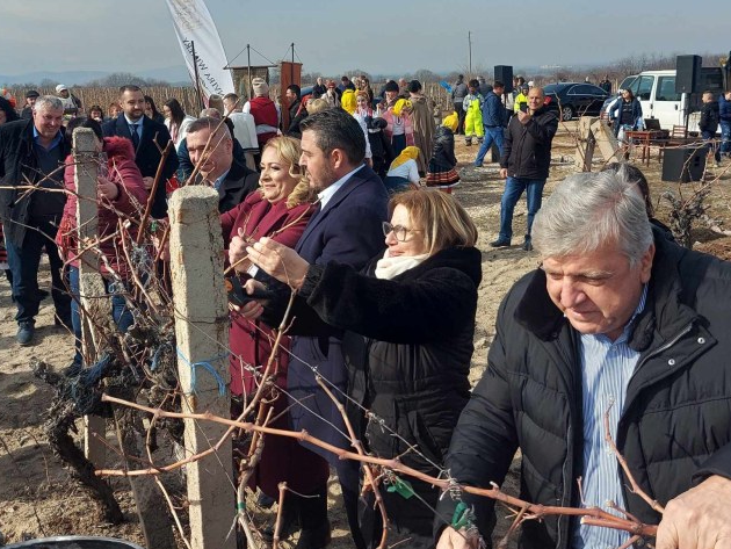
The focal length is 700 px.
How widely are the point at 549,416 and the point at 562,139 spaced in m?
19.6

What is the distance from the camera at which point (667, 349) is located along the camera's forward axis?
1.52m

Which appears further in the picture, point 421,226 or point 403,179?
point 403,179

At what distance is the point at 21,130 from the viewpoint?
5.31m

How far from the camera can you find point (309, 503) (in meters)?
3.21

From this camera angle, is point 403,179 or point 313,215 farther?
point 403,179

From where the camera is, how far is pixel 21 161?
5.32 m

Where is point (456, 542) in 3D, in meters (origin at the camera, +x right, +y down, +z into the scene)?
(0.20, 0.60, 1.59)

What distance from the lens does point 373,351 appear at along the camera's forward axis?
7.98 ft

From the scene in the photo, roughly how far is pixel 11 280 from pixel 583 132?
486 centimetres

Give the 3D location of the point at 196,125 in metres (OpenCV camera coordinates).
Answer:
(-0.87, -0.76, 3.62)

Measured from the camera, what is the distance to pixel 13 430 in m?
4.62

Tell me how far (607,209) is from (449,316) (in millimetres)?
834

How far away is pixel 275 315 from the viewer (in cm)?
257

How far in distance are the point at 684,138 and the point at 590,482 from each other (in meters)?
15.2

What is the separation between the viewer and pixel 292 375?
2.87 m

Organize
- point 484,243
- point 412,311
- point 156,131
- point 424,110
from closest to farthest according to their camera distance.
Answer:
point 412,311 < point 156,131 < point 484,243 < point 424,110

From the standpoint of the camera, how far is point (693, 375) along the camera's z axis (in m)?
1.50

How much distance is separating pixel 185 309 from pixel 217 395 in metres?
0.27

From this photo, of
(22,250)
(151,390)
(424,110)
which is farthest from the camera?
(424,110)

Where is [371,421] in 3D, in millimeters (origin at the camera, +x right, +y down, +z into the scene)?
(23, 509, 2460)

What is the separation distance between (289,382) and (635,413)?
162 cm

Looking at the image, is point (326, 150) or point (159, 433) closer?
point (326, 150)
